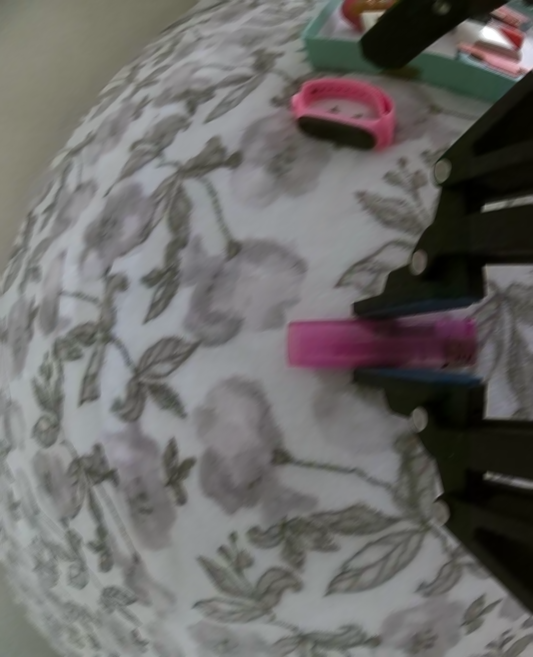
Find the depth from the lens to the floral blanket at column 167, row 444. 14.8 cm
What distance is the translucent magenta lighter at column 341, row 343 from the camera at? 11.8 cm
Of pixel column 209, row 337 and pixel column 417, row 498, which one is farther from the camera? pixel column 209, row 337
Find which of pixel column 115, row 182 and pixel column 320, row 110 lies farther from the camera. pixel column 115, row 182
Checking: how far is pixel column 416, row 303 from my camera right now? 8.2 cm
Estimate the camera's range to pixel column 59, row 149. 25.0 cm
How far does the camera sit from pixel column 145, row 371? 15.9 cm
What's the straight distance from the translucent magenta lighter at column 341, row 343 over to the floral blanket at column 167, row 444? 10.5 cm
